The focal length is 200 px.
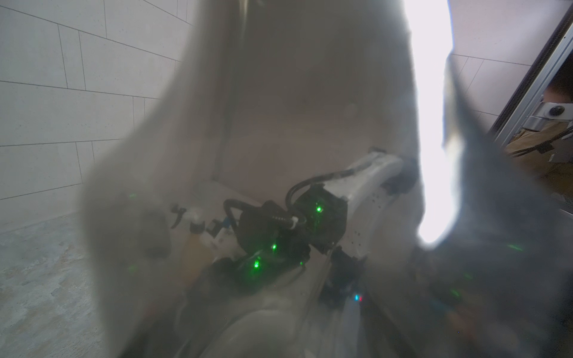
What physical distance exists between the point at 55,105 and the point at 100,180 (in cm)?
21.3

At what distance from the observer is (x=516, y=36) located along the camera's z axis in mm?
518

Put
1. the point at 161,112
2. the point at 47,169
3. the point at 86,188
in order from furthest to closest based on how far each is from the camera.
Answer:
the point at 161,112, the point at 86,188, the point at 47,169

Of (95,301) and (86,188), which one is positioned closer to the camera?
(95,301)

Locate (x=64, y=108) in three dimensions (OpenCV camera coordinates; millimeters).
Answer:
(-541, -190, 507)

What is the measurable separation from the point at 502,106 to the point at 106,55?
1099 millimetres

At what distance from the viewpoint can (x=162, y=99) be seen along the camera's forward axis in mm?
703

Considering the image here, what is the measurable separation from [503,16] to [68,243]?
1.215m

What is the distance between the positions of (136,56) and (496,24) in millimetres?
996

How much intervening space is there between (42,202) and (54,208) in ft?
0.102

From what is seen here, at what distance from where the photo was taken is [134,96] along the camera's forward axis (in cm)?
62.8

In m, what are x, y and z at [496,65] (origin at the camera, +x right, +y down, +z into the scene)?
(0.597, -0.314, 0.548)

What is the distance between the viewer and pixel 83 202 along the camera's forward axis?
0.583 meters

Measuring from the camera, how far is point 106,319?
373 millimetres

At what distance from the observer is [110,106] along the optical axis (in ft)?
1.924

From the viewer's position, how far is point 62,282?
15.97 inches

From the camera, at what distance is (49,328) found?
1.116 feet

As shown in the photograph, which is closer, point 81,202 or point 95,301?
point 95,301

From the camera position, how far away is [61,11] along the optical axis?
17.49 inches

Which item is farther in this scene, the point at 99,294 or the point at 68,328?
the point at 99,294

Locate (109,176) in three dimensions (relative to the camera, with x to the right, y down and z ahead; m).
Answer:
(-0.532, -0.033, 0.632)

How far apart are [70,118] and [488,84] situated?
1.146m

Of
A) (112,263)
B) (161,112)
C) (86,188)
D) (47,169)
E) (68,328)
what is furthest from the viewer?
(161,112)
